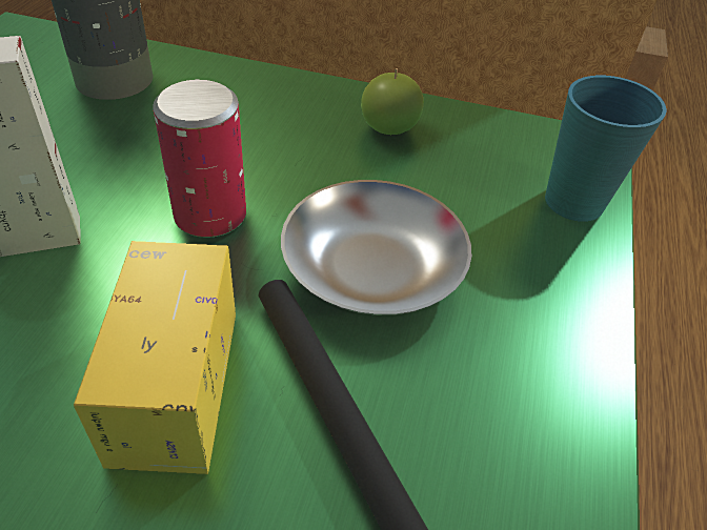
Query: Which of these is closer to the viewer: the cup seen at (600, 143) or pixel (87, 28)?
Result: cup seen at (600, 143)
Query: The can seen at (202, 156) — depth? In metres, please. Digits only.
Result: 0.495
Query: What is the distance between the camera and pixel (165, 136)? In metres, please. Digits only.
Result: 0.488
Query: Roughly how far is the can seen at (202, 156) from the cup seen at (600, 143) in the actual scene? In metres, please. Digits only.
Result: 0.323
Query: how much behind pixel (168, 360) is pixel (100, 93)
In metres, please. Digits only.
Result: 0.317
